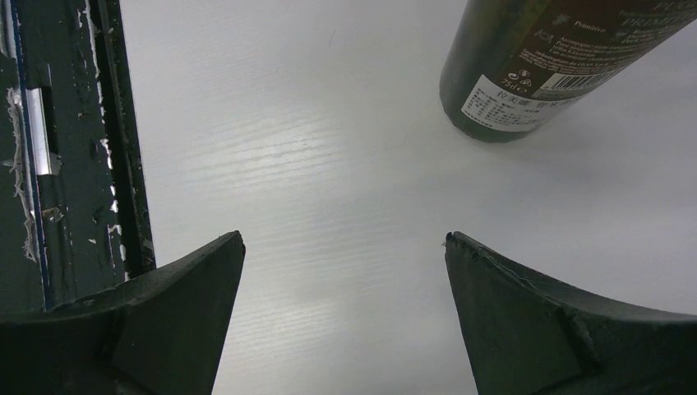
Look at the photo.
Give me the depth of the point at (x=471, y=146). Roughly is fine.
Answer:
24 cm.
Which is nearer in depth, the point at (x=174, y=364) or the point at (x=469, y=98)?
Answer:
The point at (x=174, y=364).
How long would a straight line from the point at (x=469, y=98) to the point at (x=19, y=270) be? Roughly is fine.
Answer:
32 cm.
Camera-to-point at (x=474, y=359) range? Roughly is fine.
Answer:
12 cm.
